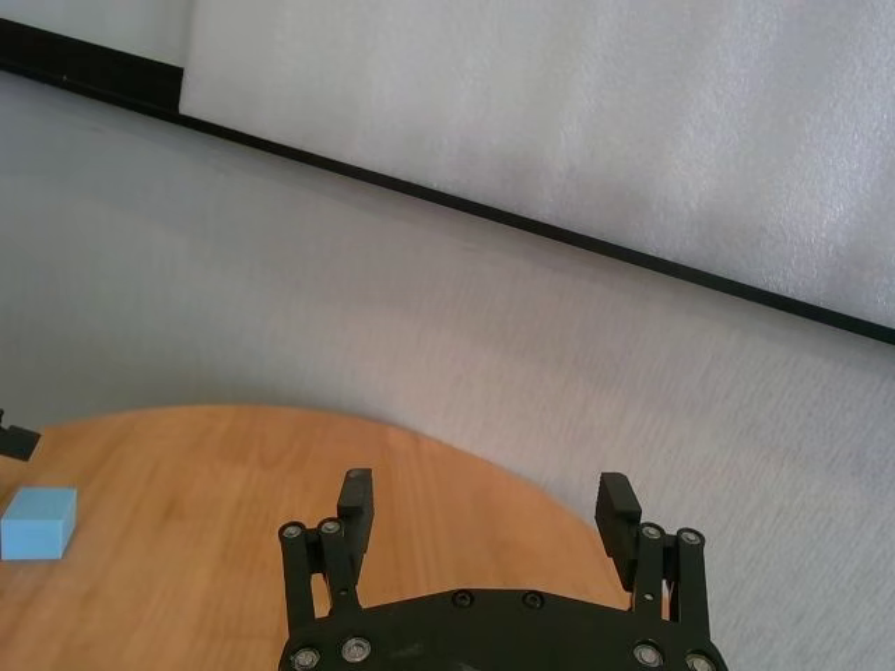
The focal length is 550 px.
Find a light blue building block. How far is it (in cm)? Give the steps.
Position in the image: (38, 517)
Endpoints: (38, 488), (38, 558)
Size in the image = 558 - 488 = 70 px
Actual size ~ 4.1 cm
Distance = focal length * actual size / size in the image = 550 * 4.1 / 70 = 32.2 cm
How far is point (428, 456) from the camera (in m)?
0.55
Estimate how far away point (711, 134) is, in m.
0.41
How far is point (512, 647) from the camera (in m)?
0.10
